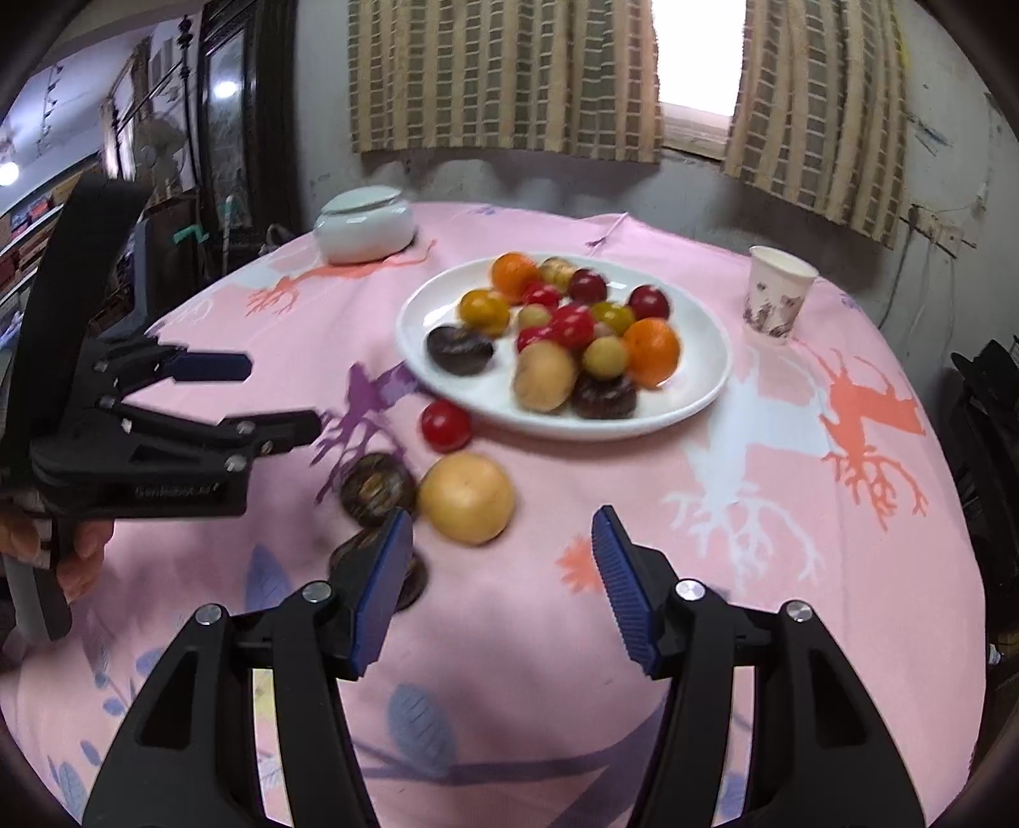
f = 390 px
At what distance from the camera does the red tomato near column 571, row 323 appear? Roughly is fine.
22 cm
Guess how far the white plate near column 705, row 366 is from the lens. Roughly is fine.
26 cm
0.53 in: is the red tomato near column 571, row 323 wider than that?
Yes
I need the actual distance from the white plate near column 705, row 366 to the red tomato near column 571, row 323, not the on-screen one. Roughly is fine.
12 cm
